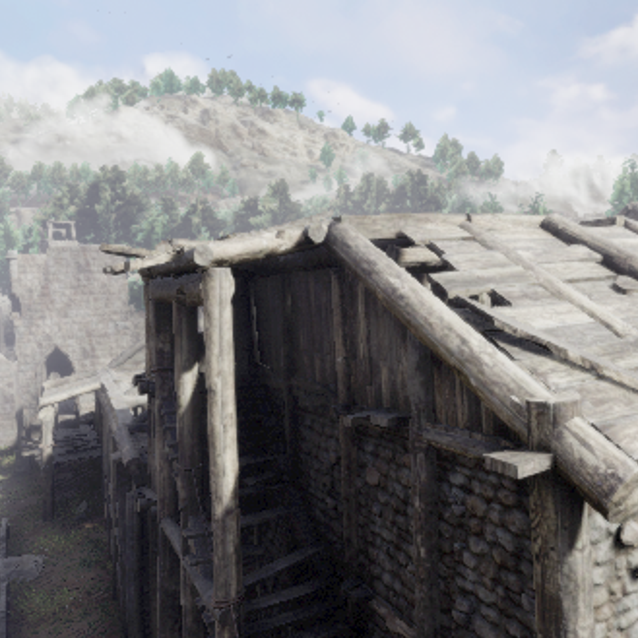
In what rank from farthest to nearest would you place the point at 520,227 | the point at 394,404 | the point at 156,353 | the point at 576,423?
the point at 156,353 > the point at 520,227 > the point at 394,404 > the point at 576,423

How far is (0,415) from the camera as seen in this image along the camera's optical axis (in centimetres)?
3661

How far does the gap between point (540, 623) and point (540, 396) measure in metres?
2.27

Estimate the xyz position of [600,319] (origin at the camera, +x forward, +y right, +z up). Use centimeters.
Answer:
(847, 405, -1)

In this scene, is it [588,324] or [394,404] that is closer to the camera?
[588,324]

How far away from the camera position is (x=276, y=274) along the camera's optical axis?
13.3 m

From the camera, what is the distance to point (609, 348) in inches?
301

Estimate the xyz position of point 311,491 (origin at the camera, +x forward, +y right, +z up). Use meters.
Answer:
(12.06, -0.08, -3.31)

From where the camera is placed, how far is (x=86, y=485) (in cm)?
3012

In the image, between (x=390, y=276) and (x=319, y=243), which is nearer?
(x=390, y=276)

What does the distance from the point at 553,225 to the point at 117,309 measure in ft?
104

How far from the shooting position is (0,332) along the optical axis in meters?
64.9

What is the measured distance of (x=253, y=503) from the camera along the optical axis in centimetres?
1469

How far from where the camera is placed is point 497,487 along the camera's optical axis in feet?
22.8

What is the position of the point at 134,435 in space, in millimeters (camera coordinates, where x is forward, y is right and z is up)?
(18543, -5120, -3318)

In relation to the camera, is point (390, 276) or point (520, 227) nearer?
point (390, 276)

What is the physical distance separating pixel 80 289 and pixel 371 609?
3243cm

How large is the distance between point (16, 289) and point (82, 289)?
4.94 metres

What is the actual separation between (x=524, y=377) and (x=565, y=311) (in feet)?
8.32

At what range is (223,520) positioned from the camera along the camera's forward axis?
972 centimetres

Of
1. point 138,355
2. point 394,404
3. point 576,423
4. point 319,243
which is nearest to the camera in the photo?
point 576,423

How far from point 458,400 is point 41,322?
34325 mm

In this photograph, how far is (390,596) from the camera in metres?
9.23
